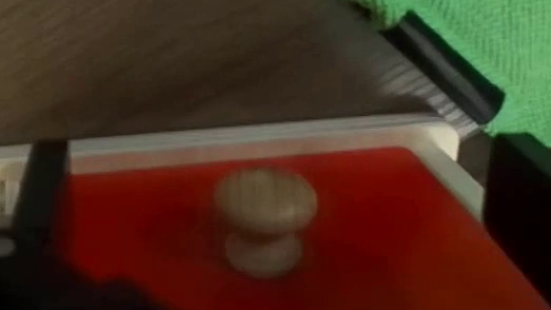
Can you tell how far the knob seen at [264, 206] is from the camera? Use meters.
0.174 meters

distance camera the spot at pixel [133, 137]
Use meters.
0.230 meters

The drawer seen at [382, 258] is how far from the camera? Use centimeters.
18.4 centimeters

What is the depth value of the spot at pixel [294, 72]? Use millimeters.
238 millimeters

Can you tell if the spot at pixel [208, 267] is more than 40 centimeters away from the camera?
no

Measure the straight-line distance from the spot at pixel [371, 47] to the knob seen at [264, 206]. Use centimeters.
8.5 centimeters

